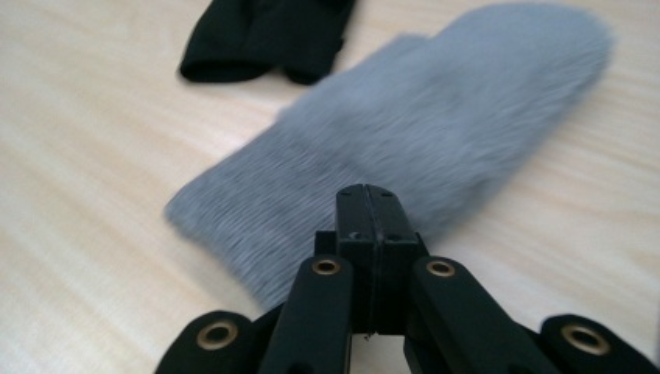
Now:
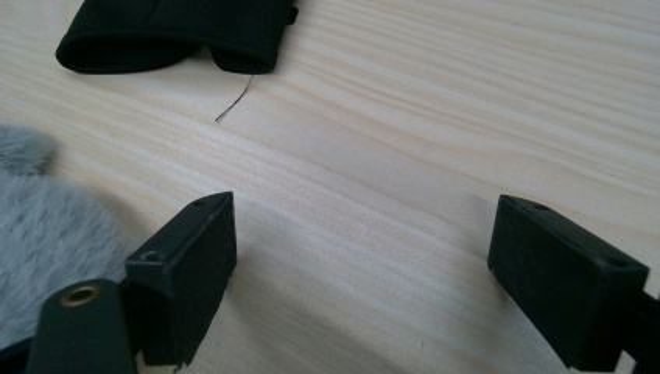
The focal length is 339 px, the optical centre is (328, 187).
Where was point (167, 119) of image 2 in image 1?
[252, 117]
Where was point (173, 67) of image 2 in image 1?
[255, 80]
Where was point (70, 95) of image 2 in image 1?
[186, 98]
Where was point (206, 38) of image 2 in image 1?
[283, 61]
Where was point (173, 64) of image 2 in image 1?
[255, 78]
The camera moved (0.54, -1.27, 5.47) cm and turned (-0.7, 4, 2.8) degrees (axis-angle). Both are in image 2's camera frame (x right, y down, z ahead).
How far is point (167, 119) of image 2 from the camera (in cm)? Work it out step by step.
Same point in image 1: (252, 117)
Lens distortion: small
With the camera's turn undone = (252, 117) rotated by (0.7, -4, -2.8) degrees = (223, 116)
Disparity in x = 223 - 167 = 56 px
Pixels from centre = 223 - 328 = -105 px
Depth = (focal length · move right - pixels from centre · move ahead) / disparity = (339 · 0.54 - (-105) · 5.47) / 56 = (183.06 - (-574.35)) / 56 = 757.41 / 56 = 13.5 cm
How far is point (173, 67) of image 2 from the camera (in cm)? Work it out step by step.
Same point in image 1: (255, 80)
Lens distortion: small
With the camera's turn undone = (255, 80) rotated by (0.7, -4, -2.8) degrees = (224, 78)
Disparity in x = 224 - 173 = 51 px
Pixels from centre = 224 - 328 = -104 px
Depth = (focal length · move right - pixels from centre · move ahead) / disparity = (339 · 0.54 - (-104) · 5.47) / 51 = (183.06 - (-568.88)) / 51 = 751.94 / 51 = 14.7 cm
